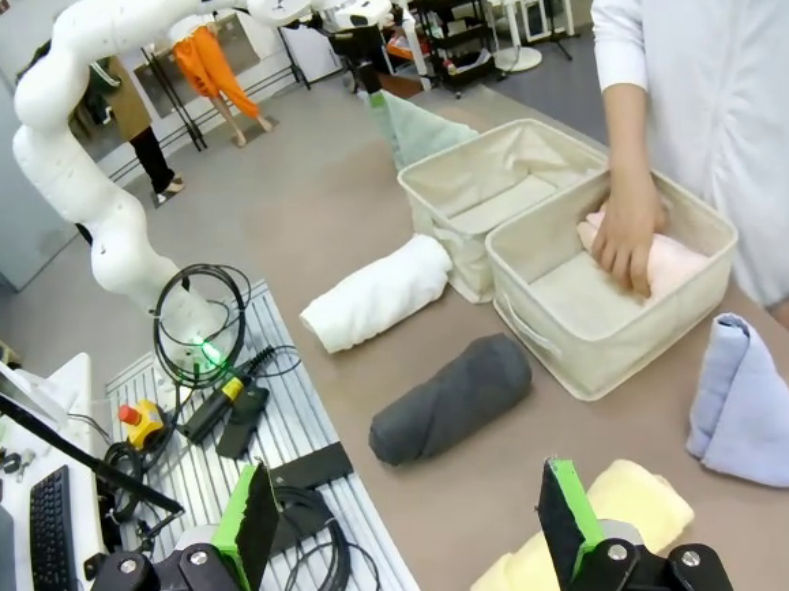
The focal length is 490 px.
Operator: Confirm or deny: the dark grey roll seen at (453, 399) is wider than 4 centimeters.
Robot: yes
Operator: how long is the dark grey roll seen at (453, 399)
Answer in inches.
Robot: Around 8.4 inches, longest side.
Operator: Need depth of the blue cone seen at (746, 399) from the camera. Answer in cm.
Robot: Depth: 41.1 centimeters.
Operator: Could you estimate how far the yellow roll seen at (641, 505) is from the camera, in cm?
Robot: Its depth is about 43.7 centimeters.
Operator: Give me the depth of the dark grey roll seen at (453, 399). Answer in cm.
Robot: The depth is 56.6 centimeters.
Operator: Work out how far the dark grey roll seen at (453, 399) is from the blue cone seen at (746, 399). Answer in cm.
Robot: 32.5 centimeters or so.
